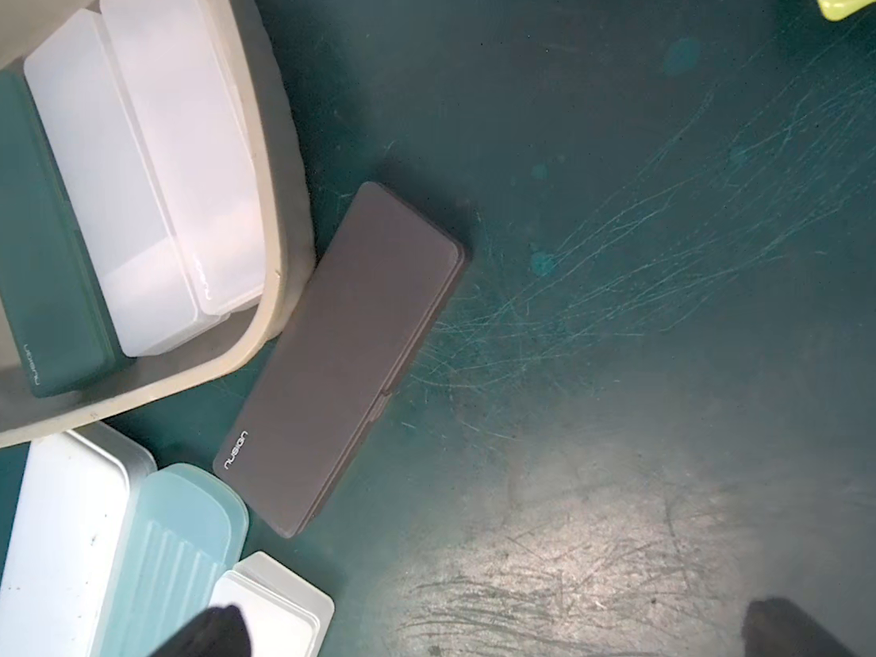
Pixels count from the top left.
does the green case near [33, 241] fall within 200 millimetres of gripper tips
Yes or no?
=> no
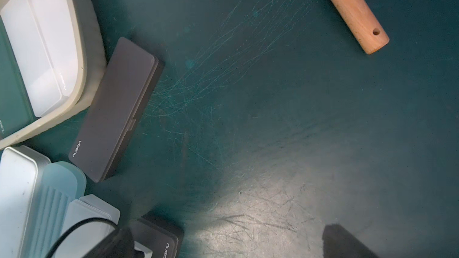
does the wooden handle near [355, 12] fall within 200 millimetres of gripper tips
Yes or no?
=> no
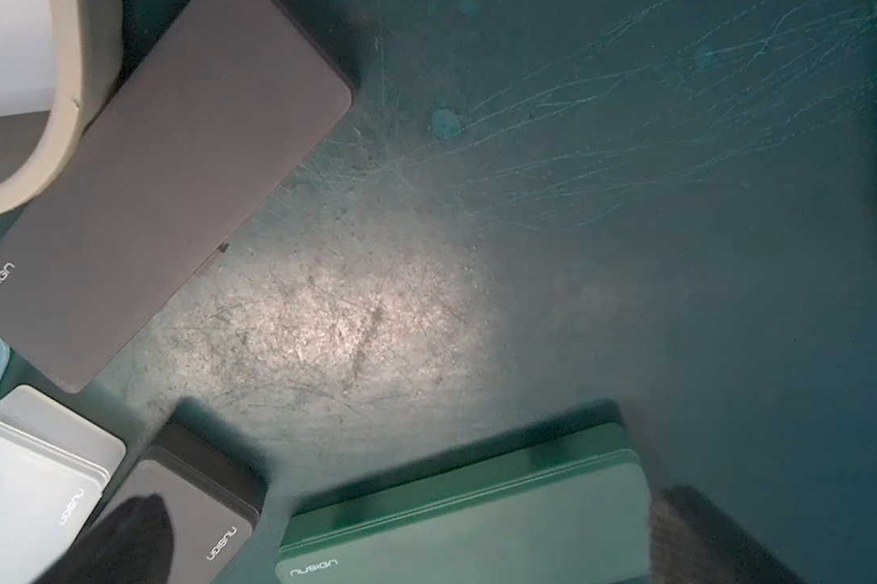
does the green case near [520, 528] fall within 500 millimetres of gripper tips
Yes or no?
=> yes
